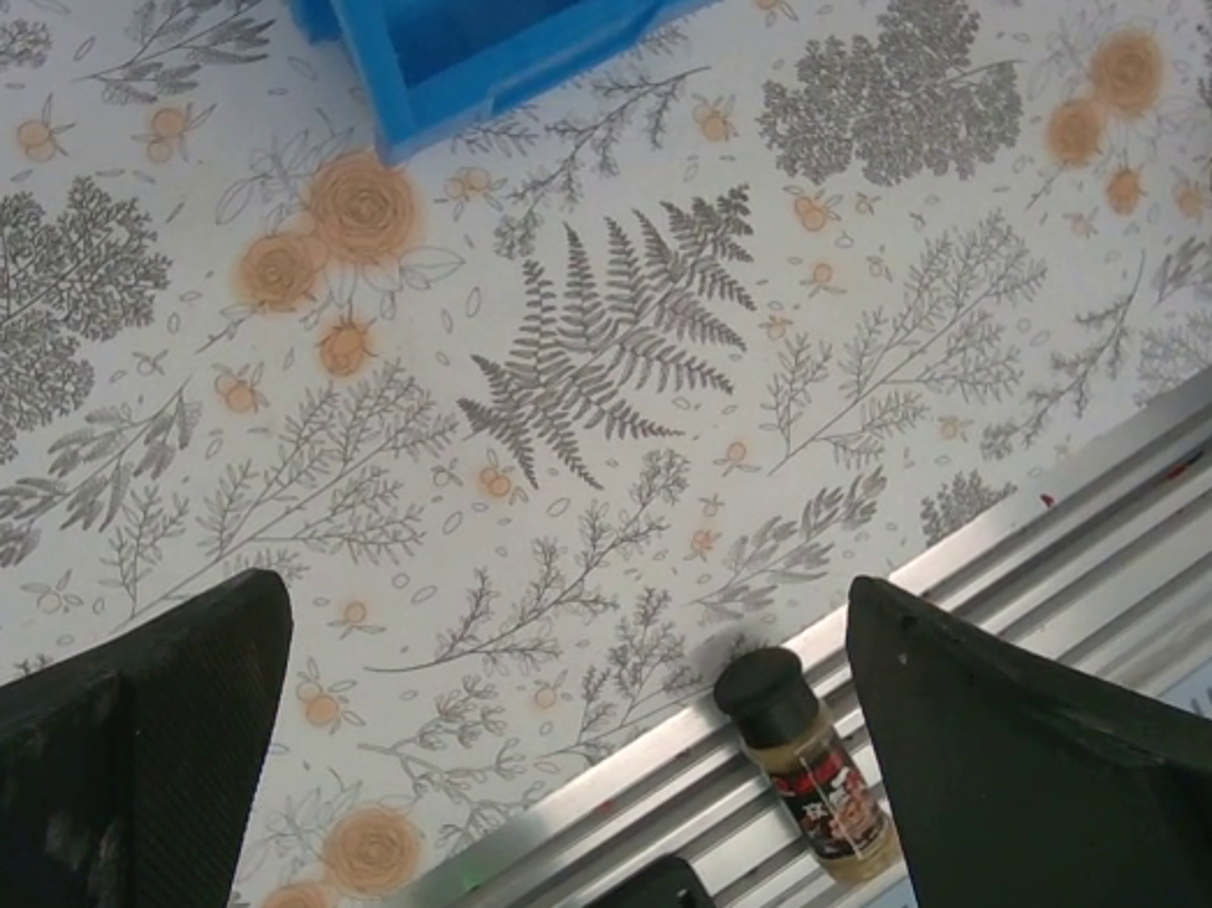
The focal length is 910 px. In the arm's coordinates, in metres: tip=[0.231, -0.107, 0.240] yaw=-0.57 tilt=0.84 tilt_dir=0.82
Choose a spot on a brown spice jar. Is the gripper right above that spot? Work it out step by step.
Brown spice jar: at (809, 767)
Spot straight below the gripper: (456, 498)
Offset right in the picture ≈ 0.145 m
Offset up in the picture ≈ -0.114 m
Picture right, in the arm's axes = (cos(yaw), sin(yaw)) = (cos(-0.57), sin(-0.57)) = (0.842, -0.540)
Picture up, in the arm's axes = (-sin(yaw), cos(yaw)) = (0.540, 0.842)
Move = offset right × picture right + offset up × picture up = 0.145 × (0.842, -0.540) + (-0.114) × (0.540, 0.842) = (0.061, -0.174) m
New position = tip + move = (0.231, -0.107) + (0.061, -0.174) = (0.292, -0.281) m
Distance to move = √(0.061² + (-0.174)²) = 0.184 m
Lined up (within 0.02 m)? 0.184 ≥ 0.02, so no
